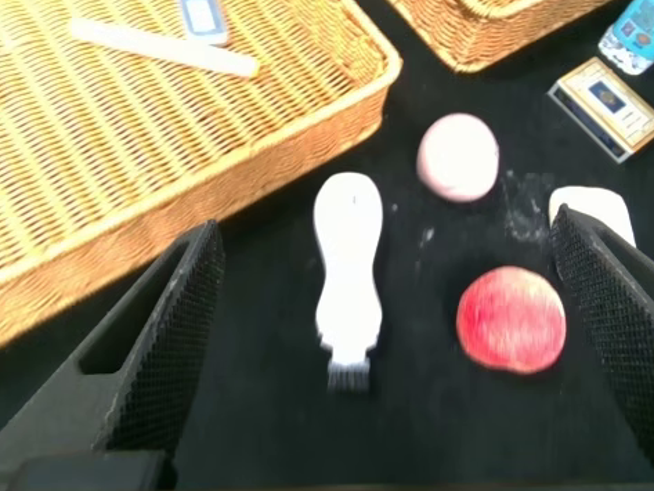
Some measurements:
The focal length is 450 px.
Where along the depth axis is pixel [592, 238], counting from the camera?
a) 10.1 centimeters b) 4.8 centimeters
a) 10.1 centimeters
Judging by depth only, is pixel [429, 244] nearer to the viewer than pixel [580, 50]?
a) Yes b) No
a) Yes
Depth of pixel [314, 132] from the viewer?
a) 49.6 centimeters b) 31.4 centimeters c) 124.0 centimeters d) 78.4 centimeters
b) 31.4 centimeters
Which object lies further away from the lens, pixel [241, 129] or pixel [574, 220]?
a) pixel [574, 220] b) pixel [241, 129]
b) pixel [241, 129]
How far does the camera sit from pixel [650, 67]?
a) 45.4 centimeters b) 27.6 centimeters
a) 45.4 centimeters
